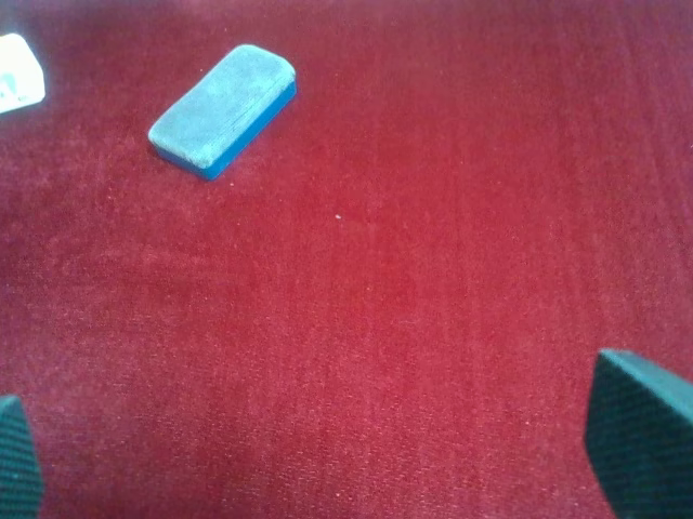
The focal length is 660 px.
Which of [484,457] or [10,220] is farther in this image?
[10,220]

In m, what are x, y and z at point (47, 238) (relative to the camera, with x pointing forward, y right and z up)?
(0.456, -0.208, 0.024)

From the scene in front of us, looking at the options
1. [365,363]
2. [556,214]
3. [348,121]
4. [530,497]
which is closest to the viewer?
[530,497]

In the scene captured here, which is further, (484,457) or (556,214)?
(556,214)

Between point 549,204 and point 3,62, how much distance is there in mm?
411

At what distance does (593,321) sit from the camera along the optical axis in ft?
1.300

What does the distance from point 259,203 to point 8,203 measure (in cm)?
17.9

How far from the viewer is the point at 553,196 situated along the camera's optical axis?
1.479ft

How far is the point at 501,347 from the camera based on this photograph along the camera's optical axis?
15.37 inches

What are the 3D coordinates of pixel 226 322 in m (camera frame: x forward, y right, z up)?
(0.411, -0.078, -0.030)

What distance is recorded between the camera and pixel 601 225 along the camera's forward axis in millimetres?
435

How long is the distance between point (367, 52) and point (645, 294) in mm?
289

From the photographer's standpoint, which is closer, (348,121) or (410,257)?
(410,257)

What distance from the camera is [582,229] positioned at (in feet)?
1.424

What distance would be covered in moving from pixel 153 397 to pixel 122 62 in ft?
1.005

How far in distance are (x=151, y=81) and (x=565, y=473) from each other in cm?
42.1

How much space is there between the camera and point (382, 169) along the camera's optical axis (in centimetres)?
47.4

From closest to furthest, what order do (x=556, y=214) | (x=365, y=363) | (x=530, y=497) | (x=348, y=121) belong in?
(x=530, y=497)
(x=365, y=363)
(x=556, y=214)
(x=348, y=121)

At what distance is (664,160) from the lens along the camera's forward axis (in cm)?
46.2

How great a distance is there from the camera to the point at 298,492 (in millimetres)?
351

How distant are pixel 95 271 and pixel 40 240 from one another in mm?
51

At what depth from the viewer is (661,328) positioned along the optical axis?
392mm

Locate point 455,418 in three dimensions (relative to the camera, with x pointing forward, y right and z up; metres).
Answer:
(0.368, 0.056, -0.080)
